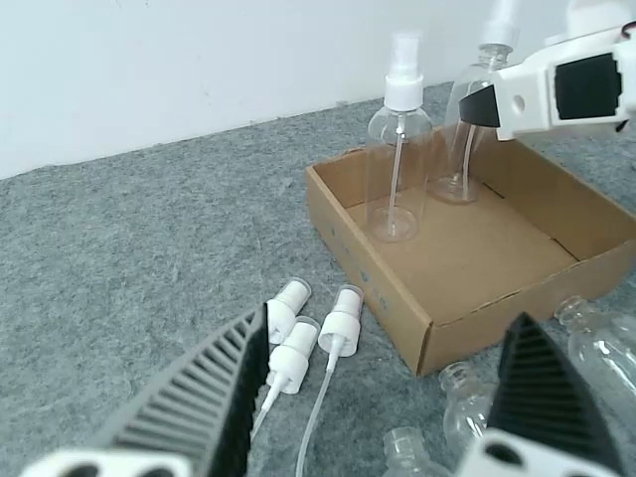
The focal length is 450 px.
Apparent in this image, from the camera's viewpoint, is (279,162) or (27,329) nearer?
(27,329)

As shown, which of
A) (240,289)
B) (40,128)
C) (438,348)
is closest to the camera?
(438,348)

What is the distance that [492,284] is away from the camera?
34.9 centimetres

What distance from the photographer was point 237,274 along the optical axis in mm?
385

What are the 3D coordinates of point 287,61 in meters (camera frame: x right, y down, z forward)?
(-0.036, -0.222, 0.546)

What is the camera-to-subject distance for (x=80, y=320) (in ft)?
1.168

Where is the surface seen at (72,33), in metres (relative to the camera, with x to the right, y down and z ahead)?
(-0.252, -0.216, 0.461)

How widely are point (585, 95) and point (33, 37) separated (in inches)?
19.66

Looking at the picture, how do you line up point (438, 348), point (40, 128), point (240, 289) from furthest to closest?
point (40, 128), point (240, 289), point (438, 348)

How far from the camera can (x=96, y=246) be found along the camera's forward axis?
42.2cm

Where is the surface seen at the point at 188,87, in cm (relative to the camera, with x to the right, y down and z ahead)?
(-15.3, -18.5, 53.5)

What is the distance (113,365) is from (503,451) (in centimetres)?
30.8

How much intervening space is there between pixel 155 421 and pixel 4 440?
11.28 inches

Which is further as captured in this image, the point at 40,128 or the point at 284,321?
the point at 40,128

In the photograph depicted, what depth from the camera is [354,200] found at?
41.2 centimetres

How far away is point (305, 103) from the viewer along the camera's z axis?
0.591 m

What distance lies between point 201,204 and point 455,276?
25.8 cm

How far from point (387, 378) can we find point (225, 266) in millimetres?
177

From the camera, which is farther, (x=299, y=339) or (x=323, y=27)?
(x=323, y=27)

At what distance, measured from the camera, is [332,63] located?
56.4cm

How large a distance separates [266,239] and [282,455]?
7.96 inches

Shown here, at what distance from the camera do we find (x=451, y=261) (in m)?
0.370

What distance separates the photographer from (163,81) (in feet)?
1.713
